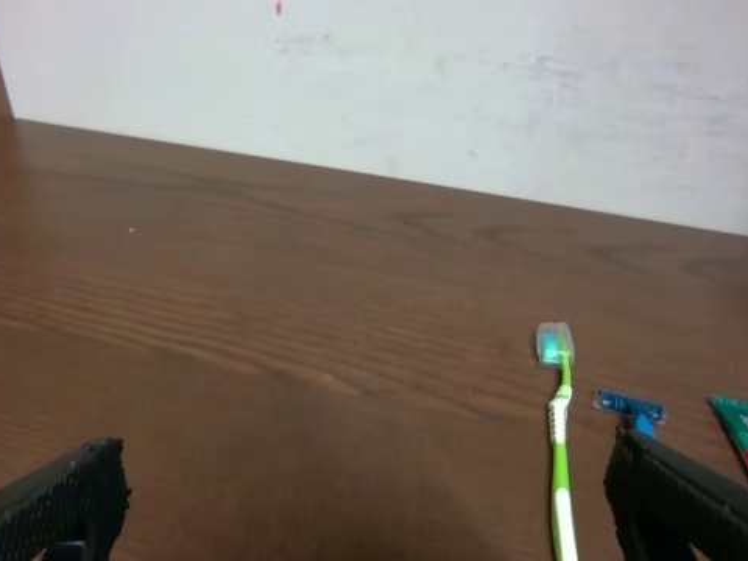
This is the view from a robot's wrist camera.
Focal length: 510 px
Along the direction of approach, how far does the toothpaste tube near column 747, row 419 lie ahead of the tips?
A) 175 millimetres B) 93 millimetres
A
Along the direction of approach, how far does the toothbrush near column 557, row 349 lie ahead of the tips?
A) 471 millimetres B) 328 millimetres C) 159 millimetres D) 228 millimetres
D
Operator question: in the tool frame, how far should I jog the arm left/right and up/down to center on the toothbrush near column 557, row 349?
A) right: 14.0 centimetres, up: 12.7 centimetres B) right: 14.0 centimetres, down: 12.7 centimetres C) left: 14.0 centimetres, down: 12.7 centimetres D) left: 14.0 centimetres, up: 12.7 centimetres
B
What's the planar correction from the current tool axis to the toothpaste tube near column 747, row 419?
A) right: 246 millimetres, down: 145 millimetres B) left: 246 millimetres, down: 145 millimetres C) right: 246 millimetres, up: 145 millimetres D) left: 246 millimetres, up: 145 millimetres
A
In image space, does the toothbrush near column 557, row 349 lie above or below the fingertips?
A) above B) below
A
